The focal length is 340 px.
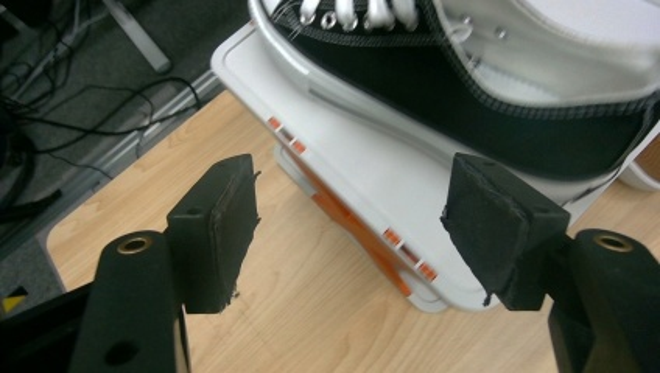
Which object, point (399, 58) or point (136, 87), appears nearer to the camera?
point (399, 58)

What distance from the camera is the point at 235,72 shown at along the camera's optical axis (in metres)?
0.25

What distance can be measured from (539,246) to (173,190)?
427 millimetres

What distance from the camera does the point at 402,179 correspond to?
204mm

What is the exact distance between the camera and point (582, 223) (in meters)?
0.34

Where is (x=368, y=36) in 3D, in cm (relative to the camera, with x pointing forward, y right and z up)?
(19.9, 2.2, 8.9)

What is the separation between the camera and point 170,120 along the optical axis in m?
1.32

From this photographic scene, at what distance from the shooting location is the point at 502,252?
83 mm

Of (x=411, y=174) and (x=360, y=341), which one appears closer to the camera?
(x=411, y=174)

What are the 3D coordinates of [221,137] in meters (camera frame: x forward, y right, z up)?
(0.443, -0.142, 0.065)

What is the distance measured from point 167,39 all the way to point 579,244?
1.77m

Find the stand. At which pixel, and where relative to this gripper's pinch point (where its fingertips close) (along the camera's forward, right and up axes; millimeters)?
[349,170], offset (103, 7, 6)

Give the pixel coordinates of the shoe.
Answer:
[498, 86]

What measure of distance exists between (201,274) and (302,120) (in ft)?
0.54

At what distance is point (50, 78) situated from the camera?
1.52 m

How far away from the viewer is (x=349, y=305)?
0.34 metres

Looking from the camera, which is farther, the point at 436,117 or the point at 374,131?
the point at 374,131

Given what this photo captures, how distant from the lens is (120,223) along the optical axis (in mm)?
422

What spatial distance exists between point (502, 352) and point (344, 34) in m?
0.31
